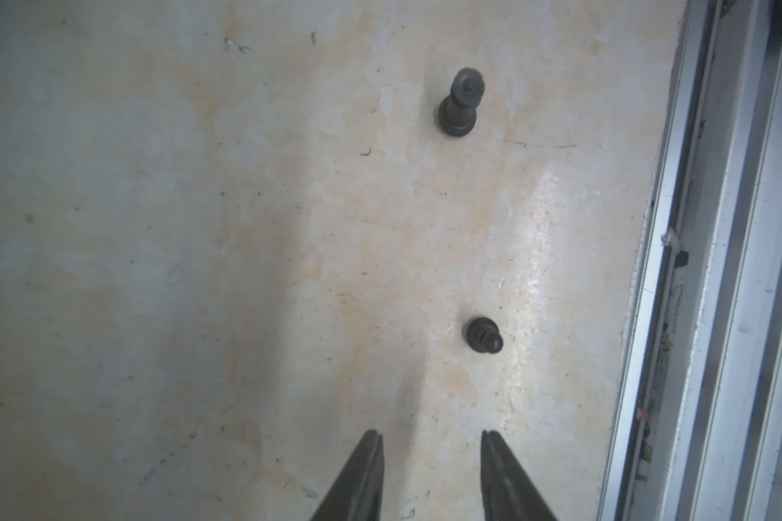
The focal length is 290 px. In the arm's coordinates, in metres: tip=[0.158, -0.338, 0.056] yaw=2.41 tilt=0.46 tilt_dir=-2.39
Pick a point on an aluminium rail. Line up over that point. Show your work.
Aluminium rail: at (742, 270)
Going straight down, the gripper lands at: (417, 383)
Error right in the picture ≈ 0.158 m
Error up in the picture ≈ 0.050 m
Picture right, in the arm's axes = (cos(yaw), sin(yaw)) = (cos(2.41), sin(2.41)) = (-0.744, 0.668)
Picture up, in the arm's axes = (-sin(yaw), cos(yaw)) = (-0.668, -0.744)
Move = error right * picture right + error up * picture up = 0.158 * (-0.744, 0.668) + 0.050 * (-0.668, -0.744) = (-0.151, 0.068) m
Goal = tip + move = (0.158, -0.338) + (-0.151, 0.068) = (0.007, -0.270) m
Distance to move = sqrt((-0.151)^2 + 0.068^2) = 0.166 m
Lined up before the move (within 0.02 m)? 0.166 >= 0.02, so no
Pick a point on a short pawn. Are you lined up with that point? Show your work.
Short pawn: at (483, 335)
Going straight down, the gripper lands at: (417, 383)
Error right in the picture ≈ 0.027 m
Error up in the picture ≈ 0.024 m
Picture right, in the arm's axes = (cos(yaw), sin(yaw)) = (cos(2.41), sin(2.41)) = (-0.744, 0.668)
Picture up, in the arm's axes = (-sin(yaw), cos(yaw)) = (-0.668, -0.744)
Move = error right * picture right + error up * picture up = 0.027 * (-0.744, 0.668) + 0.024 * (-0.668, -0.744) = (-0.036, 0.000) m
Goal = tip + move = (0.158, -0.338) + (-0.036, 0.000) = (0.122, -0.338) m
Distance to move = sqrt((-0.036)^2 + 0.000^2) = 0.036 m
Lined up (within 0.02 m)? 0.036 >= 0.02, so no
